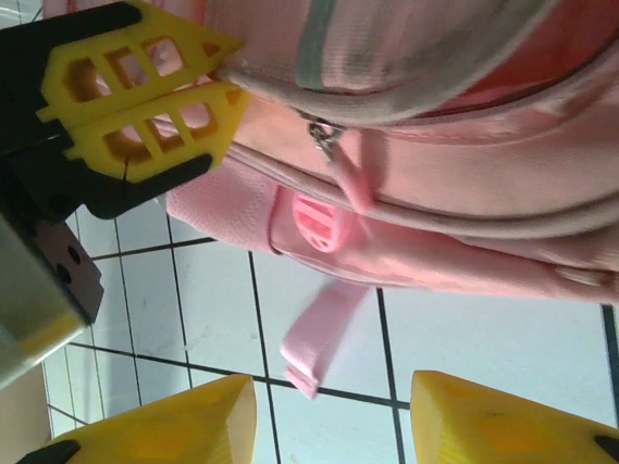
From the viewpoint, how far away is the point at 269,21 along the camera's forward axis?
5.09 inches

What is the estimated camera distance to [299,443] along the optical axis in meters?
0.272

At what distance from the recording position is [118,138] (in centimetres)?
12.5

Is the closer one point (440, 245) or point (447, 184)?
point (447, 184)

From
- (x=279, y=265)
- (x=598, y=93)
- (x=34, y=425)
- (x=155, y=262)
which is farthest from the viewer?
(x=34, y=425)

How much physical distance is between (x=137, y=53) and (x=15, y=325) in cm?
8.0

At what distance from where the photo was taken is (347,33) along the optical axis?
0.100 m

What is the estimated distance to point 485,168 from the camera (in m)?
0.122

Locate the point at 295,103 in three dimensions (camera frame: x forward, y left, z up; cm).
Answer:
(11.3, 0.4, 3.4)

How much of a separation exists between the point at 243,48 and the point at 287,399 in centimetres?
21.8

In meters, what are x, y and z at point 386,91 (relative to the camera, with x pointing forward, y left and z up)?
(0.097, -0.018, 0.032)

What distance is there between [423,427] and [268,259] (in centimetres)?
20.4

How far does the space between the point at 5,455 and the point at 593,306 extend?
82.3cm

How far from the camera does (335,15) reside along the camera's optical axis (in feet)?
0.335

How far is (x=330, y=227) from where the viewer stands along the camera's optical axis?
7.63 inches

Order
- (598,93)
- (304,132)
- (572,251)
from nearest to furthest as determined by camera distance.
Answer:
1. (598,93)
2. (572,251)
3. (304,132)

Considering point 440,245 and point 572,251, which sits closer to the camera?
point 572,251

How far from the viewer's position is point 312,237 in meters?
0.203

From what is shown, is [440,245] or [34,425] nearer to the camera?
[440,245]

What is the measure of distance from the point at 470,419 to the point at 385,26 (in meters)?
0.081

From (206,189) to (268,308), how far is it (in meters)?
0.088

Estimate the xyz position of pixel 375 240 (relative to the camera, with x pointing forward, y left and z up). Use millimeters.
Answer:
(176, -27, -4)

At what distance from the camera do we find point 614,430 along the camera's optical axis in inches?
2.47
